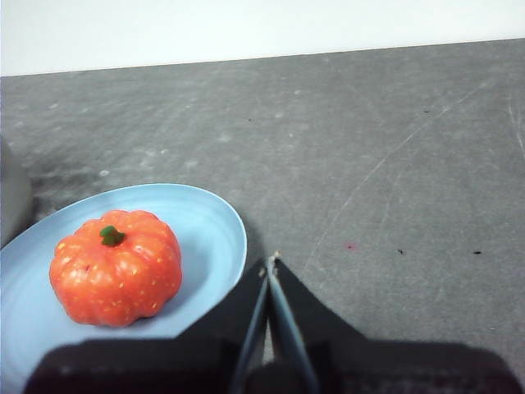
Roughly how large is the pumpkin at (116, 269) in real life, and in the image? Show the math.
Actual span ~ 7.6 cm
Endpoints: (95, 219), (138, 317)
Apparent span = sqrt((138 - 95)**2 + (317 - 219)**2) = 107 px
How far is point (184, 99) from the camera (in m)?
0.598
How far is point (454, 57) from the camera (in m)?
0.607
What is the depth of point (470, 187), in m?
0.331
